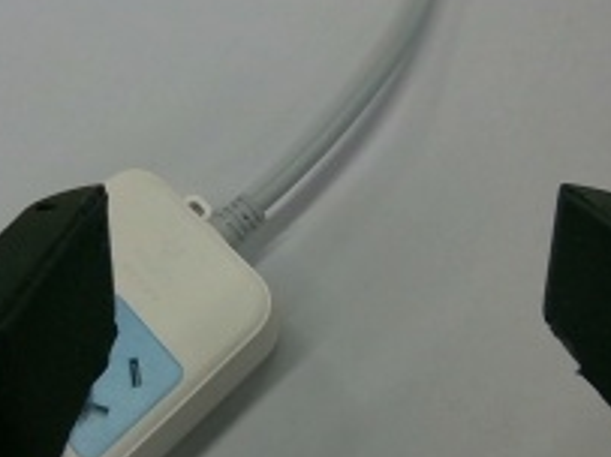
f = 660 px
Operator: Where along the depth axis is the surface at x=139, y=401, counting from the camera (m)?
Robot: 0.176
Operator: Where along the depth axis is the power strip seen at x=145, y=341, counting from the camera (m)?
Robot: 0.183
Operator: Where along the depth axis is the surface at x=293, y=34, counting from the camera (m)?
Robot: 0.267
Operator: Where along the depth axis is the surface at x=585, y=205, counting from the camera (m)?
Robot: 0.094
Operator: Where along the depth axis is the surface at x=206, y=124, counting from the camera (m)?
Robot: 0.249
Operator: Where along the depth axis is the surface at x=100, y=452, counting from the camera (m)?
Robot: 0.171
